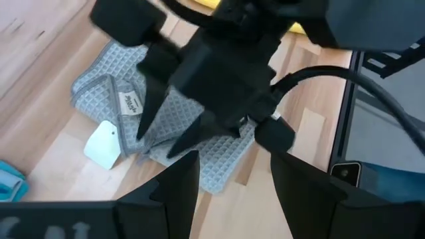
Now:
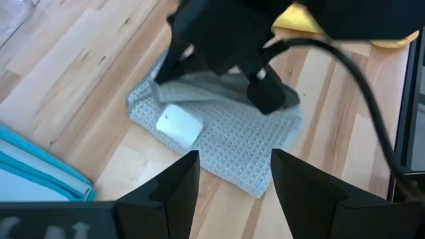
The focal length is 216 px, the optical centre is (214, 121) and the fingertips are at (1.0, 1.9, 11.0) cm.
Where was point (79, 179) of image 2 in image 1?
[7, 171]
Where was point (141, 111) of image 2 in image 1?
[88, 102]
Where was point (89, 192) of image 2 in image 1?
[19, 185]
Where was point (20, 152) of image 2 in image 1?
out of view
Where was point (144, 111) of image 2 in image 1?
[91, 103]
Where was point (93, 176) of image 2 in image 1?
[26, 168]
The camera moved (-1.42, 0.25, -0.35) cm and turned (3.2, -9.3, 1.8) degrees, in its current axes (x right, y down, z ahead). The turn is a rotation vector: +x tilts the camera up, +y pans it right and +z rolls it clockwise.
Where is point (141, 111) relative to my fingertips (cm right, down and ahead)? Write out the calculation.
Match in image 1: (88, 102)
Lens distortion: small, but the parallax is too slight for a reliable depth
Estimated depth ≈ 25.7 cm
Right of the camera = (x - centre x) * depth / focal length = (141 - 214) * 25.7 / 216 = -8.7 cm
Down from the camera = (y - centre y) * depth / focal length = (111 - 121) * 25.7 / 216 = -1.2 cm
Offset = (right, down, depth) - fingertips = (-8.7, -1.2, 25.7) - (1.0, 1.9, 11.0) = (-9.7, -3.1, 14.7) cm
Between the fingers? no
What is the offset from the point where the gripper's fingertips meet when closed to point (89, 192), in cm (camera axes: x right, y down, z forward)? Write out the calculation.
Match in image 1: (19, 185)
Lens distortion: small
Corrected for the turn = (19, 185) rotated by (-3.2, 9.3, -1.8) degrees = (74, 195)
Disparity in x = 74 - 89 = -15 px
Pixels from centre = 74 - 214 = -140 px
Depth = (focal length * move right - pixels from centre * move ahead) / disparity = (216 * (-1.42) - (-140) * (-0.35)) / (-15) = (-306.72 - 49) / (-15) = -355.72 / (-15) = 23.7 cm
Right of the camera ≈ -13.9 cm
Down from the camera ≈ 7.8 cm
Offset = (right, down, depth) - fingertips = (-13.9, 7.8, 23.7) - (1.0, 1.9, 11.0) = (-14.9, 5.9, 12.7) cm
Between the fingers? no
